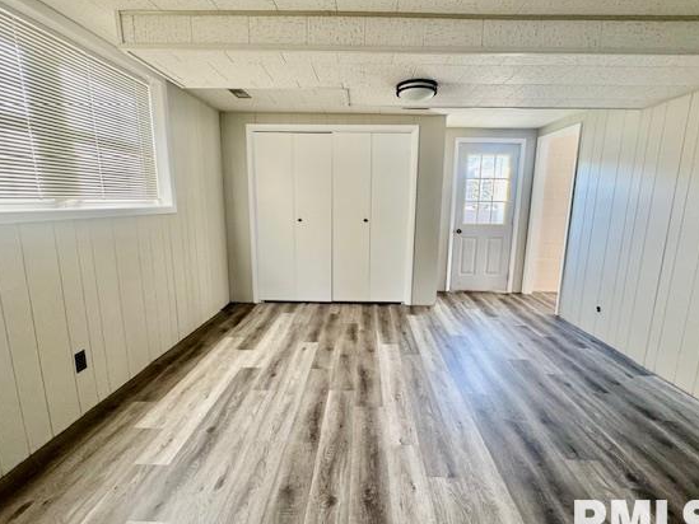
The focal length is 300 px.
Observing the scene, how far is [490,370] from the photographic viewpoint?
239cm

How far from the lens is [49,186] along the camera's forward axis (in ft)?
5.51

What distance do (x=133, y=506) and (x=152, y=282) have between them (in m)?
1.54

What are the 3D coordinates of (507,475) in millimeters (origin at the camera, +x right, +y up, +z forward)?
(777, -1041, 1460)

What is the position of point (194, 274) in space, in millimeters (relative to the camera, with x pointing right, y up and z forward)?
(-1530, -117, 3077)

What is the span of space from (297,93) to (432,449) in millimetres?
3020

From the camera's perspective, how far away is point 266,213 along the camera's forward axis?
3794mm

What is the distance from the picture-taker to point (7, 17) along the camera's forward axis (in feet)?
4.82

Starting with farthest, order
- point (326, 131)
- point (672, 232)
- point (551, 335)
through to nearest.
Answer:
1. point (326, 131)
2. point (551, 335)
3. point (672, 232)

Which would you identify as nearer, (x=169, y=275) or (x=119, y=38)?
(x=119, y=38)

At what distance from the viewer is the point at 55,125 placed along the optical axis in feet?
5.58

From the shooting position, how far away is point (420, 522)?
125cm

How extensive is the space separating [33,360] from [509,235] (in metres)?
4.85

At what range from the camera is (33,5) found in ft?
5.07

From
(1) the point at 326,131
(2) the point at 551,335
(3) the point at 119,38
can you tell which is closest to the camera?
(3) the point at 119,38

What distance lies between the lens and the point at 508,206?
13.9 feet

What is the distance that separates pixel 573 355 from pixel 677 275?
3.20 feet

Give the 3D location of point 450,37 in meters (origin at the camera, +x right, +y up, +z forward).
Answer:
(0.55, 1.22, 1.61)

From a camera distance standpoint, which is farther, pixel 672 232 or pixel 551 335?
pixel 551 335

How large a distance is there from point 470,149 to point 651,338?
2.93m

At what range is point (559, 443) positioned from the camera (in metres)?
1.65

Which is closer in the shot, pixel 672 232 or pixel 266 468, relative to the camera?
pixel 266 468

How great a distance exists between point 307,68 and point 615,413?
297 centimetres
